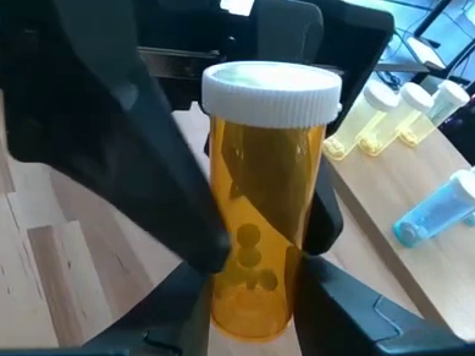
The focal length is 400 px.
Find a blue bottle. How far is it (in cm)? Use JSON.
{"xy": [464, 195], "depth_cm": 24.4}
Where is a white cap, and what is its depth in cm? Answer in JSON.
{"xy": [260, 93], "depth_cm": 7.8}
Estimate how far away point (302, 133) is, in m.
0.083
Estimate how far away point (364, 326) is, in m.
0.064
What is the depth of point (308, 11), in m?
0.132
